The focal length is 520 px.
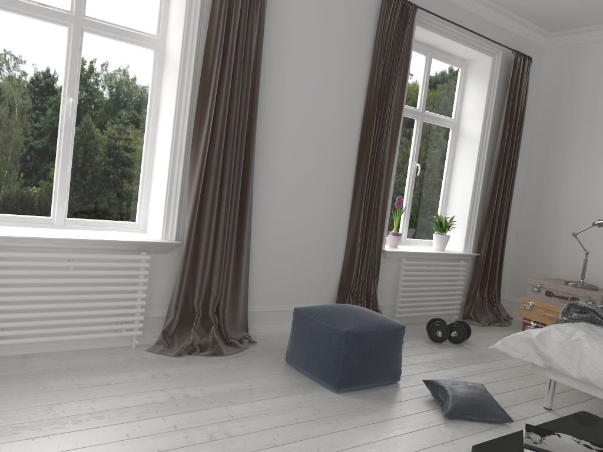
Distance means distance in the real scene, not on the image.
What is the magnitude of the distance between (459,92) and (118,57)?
11.3 ft

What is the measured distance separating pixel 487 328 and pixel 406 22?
2902mm

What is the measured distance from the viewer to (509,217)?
5.40 metres

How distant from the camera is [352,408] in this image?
2769 mm

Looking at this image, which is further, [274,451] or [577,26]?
[577,26]

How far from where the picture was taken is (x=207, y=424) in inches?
94.2

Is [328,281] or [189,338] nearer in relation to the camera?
[189,338]

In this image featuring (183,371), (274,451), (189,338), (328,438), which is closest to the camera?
(274,451)

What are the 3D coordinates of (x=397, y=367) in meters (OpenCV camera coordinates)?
(0.58, 0.85, 3.15)

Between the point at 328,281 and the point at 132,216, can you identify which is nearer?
the point at 132,216

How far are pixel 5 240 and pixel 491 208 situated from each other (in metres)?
4.23

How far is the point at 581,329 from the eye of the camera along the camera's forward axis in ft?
9.82

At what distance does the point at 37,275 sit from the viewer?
2944mm

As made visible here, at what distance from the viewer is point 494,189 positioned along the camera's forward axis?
5192mm

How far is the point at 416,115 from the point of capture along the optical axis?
5.00 m

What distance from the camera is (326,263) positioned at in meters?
4.18

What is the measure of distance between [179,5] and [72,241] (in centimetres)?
164

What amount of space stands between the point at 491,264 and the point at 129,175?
12.0 ft

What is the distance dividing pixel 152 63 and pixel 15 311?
1781 mm

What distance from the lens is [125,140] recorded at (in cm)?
348

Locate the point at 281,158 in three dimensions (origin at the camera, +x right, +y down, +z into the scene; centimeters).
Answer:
(-14, -49, 379)

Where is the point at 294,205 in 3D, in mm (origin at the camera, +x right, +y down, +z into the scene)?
(-51, -157, 3919)

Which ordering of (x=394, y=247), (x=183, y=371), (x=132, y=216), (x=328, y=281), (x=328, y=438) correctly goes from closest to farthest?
(x=328, y=438), (x=183, y=371), (x=132, y=216), (x=328, y=281), (x=394, y=247)
